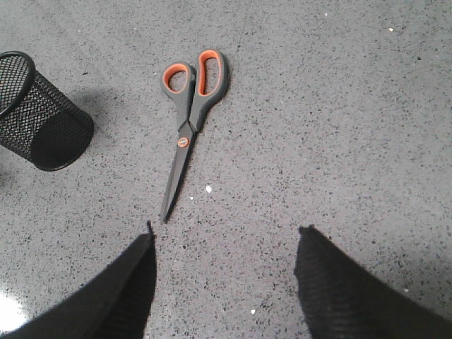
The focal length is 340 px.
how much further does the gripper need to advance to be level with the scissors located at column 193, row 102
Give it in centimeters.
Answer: 25.8 cm forward.
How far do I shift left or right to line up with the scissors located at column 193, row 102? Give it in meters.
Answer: I'd say 0.033 m left.
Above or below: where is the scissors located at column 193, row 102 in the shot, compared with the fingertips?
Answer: The scissors located at column 193, row 102 appears above the fingertips in the shot.
